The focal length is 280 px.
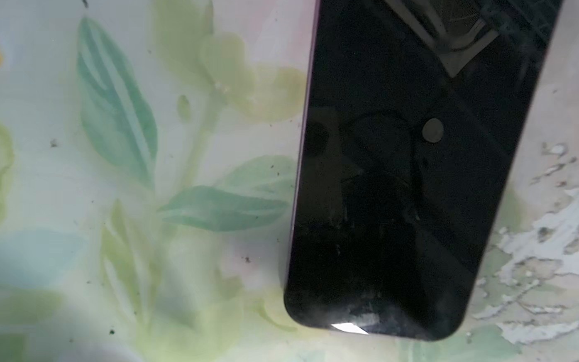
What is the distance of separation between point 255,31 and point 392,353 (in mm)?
125

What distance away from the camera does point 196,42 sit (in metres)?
0.100

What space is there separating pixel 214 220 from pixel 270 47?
5.9cm

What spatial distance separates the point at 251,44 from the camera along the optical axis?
0.323ft

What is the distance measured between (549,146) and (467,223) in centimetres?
3.8

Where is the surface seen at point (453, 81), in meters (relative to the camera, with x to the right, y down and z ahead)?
(0.055, -0.030, 0.093)

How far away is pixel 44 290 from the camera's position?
0.375ft

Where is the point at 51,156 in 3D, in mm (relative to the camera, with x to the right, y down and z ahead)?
(-81, -7, 108)

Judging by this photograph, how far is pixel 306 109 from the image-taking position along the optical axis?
0.098 metres

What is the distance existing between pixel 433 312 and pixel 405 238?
1.28 inches

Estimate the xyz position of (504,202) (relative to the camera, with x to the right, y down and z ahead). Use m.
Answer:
(0.081, 0.008, 0.097)

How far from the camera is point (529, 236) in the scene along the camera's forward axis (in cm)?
9.7

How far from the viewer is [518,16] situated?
8.9cm

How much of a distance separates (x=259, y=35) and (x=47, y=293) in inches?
4.74

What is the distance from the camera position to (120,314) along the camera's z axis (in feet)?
0.372

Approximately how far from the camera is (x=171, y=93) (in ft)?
0.336

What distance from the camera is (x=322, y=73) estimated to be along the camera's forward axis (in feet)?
0.317

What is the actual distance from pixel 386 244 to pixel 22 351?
15.4 centimetres
